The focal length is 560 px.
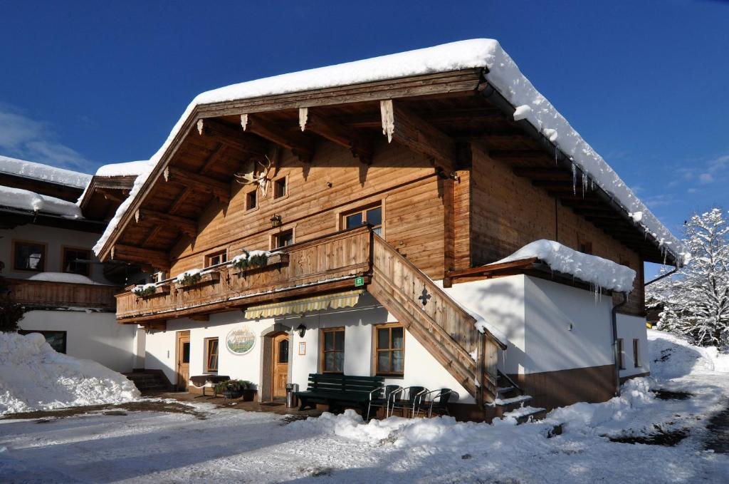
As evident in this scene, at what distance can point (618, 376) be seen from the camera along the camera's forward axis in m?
14.5

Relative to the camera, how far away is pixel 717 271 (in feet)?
96.1

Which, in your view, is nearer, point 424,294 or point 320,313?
point 424,294

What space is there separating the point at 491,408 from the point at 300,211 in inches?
318

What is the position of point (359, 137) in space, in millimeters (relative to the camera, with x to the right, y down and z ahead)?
(-109, -2465, 13180)

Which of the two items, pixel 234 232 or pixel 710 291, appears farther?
pixel 710 291

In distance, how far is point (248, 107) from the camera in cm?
1341

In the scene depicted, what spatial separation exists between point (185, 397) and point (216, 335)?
6.97ft

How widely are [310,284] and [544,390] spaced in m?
5.37

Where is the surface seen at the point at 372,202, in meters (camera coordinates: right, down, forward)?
(0.20, -0.94, 13.45)

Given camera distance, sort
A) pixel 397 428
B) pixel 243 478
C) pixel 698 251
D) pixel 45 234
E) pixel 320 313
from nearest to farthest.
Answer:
pixel 243 478, pixel 397 428, pixel 320 313, pixel 45 234, pixel 698 251

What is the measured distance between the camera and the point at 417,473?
7.11 m

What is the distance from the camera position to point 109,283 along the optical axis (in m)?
26.5

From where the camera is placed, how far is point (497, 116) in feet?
34.5

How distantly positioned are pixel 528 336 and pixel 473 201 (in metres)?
2.91

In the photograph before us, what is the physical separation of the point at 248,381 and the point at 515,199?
9123mm

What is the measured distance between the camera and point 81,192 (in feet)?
91.7

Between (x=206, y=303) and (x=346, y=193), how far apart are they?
5.65 meters

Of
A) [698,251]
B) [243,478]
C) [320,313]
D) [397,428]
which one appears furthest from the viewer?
[698,251]

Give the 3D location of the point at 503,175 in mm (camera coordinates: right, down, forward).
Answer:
(3171, -1508, 12750)

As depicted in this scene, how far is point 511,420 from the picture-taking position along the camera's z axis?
907cm

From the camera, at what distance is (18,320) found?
19.5m

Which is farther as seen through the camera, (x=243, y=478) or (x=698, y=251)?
(x=698, y=251)
